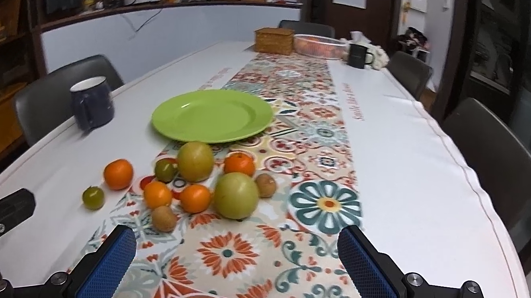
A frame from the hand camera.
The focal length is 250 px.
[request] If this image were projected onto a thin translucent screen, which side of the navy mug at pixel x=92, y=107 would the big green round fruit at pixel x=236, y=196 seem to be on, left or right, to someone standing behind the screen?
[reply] Left.
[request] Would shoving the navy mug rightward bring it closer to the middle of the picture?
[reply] Yes.
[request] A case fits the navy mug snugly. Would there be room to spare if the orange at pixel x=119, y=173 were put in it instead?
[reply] Yes.
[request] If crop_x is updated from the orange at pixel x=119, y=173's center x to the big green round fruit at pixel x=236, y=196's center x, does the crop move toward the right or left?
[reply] Right.
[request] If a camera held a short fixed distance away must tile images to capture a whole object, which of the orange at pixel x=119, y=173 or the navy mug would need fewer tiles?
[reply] The orange.
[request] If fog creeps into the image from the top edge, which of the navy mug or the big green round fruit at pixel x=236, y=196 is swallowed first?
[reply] The navy mug.
